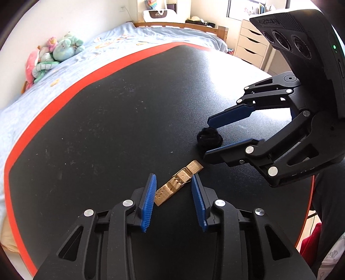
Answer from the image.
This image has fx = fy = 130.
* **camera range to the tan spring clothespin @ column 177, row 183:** 12.0 centimeters
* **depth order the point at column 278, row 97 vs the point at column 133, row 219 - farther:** the point at column 278, row 97
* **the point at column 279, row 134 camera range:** 7.7 centimeters
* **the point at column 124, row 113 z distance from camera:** 17.6 centimeters
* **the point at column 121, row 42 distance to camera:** 66.6 centimeters
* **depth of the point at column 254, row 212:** 6.2 centimeters
